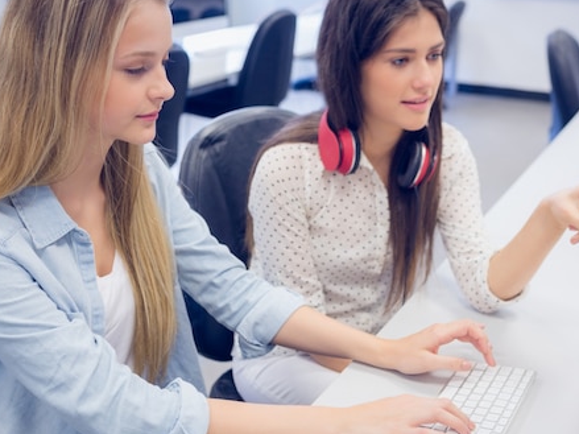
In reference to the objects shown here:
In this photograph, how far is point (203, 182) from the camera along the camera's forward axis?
1.39 m

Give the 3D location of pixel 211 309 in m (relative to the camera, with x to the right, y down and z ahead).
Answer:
(-0.12, 0.14, 1.18)

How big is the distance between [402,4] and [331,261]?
0.44 m

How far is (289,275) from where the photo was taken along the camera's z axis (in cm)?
129

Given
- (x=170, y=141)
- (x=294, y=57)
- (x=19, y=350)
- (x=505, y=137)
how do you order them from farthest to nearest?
(x=505, y=137) → (x=294, y=57) → (x=170, y=141) → (x=19, y=350)

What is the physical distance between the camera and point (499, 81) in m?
5.71

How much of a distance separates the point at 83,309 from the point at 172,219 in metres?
0.25

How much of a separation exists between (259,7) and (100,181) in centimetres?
503

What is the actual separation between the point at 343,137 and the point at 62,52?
52 centimetres

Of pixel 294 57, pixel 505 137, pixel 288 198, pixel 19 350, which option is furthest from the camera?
pixel 505 137

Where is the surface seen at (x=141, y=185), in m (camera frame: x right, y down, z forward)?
(-0.20, -0.04, 1.08)

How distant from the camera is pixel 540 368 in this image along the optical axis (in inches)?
41.2

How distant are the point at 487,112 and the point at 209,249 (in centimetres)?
442

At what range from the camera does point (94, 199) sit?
3.48 feet

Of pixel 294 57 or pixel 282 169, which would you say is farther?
pixel 294 57

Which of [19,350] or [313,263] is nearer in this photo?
[19,350]

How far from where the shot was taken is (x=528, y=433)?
0.90m

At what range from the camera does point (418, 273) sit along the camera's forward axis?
1385 millimetres

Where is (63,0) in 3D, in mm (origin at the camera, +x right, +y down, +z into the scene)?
(-240, -231, 856)

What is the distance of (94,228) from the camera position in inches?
41.5

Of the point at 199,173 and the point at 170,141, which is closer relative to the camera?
the point at 199,173

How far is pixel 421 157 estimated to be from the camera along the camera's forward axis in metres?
1.30

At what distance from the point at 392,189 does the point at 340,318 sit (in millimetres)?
248
